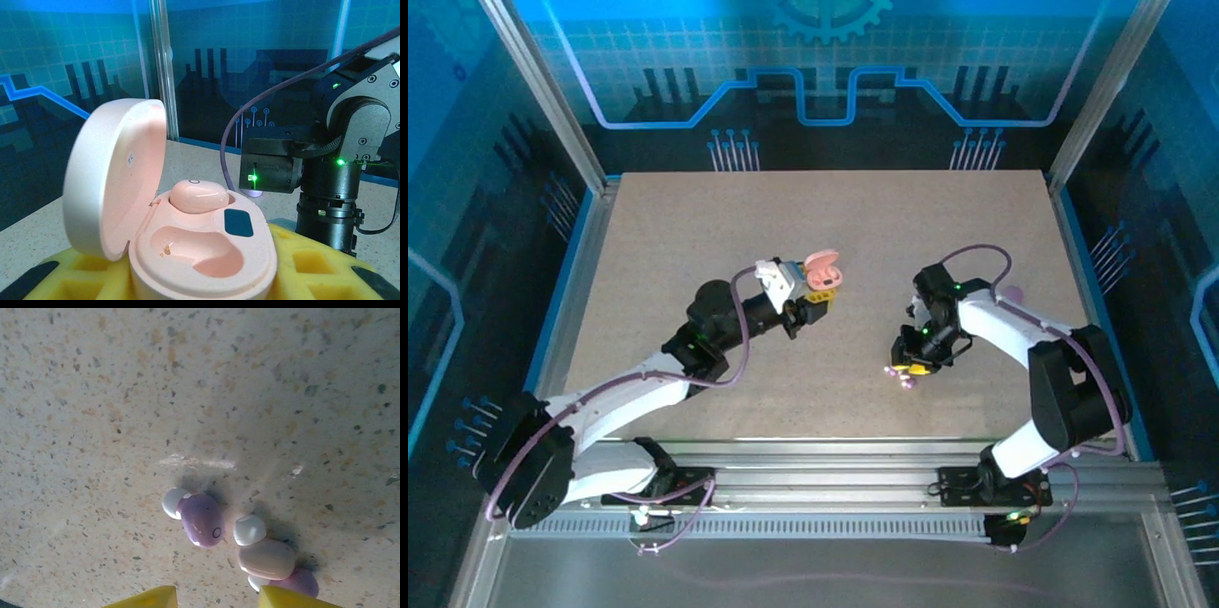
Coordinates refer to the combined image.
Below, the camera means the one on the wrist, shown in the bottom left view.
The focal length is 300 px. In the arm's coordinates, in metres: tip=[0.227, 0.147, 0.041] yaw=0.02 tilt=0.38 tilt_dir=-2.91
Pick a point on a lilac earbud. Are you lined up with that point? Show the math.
Lilac earbud: at (202, 519)
Going straight down, the gripper lands at: (241, 549)
Error right in the image ≈ -0.014 m
Error up in the image ≈ 0.013 m
Image right, in the arm's axes = (cos(yaw), sin(yaw)) = (cos(0.02), sin(0.02)) = (1.000, 0.020)
Image up, in the arm's axes = (-sin(yaw), cos(yaw)) = (-0.020, 1.000)
Move = error right · image right + error up · image up = -0.014 · (1.000, 0.020) + 0.013 · (-0.020, 1.000) = (-0.014, 0.013) m
New position = tip + move = (0.227, 0.147) + (-0.014, 0.013) = (0.213, 0.160) m
Length of the move = √((-0.014)² + 0.013²) = 0.019 m
Lined up (within 0.02 m)? 0.019 < 0.02, so yes
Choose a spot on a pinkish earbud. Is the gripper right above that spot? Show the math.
Pinkish earbud: at (267, 559)
Going straight down, the gripper lands at: (241, 549)
Error right in the image ≈ 0.011 m
Error up in the image ≈ -0.001 m
Image right, in the arm's axes = (cos(yaw), sin(yaw)) = (cos(0.02), sin(0.02)) = (1.000, 0.020)
Image up, in the arm's axes = (-sin(yaw), cos(yaw)) = (-0.020, 1.000)
Move = error right · image right + error up · image up = 0.011 · (1.000, 0.020) + (-0.001) · (-0.020, 1.000) = (0.011, -0.001) m
New position = tip + move = (0.227, 0.147) + (0.011, -0.001) = (0.238, 0.146) m
Length of the move = √(0.011² + (-0.001)²) = 0.011 m
Lined up (within 0.02 m)? 0.011 < 0.02, so yes
